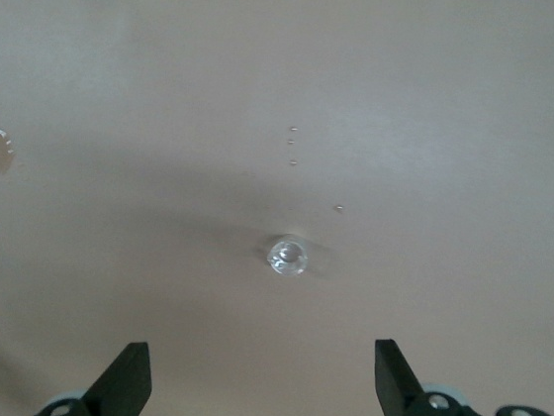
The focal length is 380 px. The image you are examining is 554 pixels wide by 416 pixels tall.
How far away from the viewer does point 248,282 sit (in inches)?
23.53

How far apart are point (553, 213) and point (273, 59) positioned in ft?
1.513

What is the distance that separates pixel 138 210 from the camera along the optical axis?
0.601 meters

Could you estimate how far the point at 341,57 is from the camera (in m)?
0.539

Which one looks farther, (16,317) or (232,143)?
(16,317)

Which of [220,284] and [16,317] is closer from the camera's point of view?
[220,284]

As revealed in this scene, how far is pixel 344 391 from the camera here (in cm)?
60.5

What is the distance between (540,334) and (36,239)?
2.626ft

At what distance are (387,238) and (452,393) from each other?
0.270m

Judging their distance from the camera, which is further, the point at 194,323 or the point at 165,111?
the point at 194,323

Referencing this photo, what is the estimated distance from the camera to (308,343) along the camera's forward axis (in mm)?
600

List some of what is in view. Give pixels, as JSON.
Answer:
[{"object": "glass", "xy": [287, 257]}]

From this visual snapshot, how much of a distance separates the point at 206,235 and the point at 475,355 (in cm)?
45.3

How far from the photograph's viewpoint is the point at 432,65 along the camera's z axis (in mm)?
528

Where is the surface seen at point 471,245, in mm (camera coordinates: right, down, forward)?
(287, 55, 554)

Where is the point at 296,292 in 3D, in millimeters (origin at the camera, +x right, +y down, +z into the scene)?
(30, 131, 591)

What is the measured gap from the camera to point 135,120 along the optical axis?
582 millimetres

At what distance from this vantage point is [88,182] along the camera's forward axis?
603mm
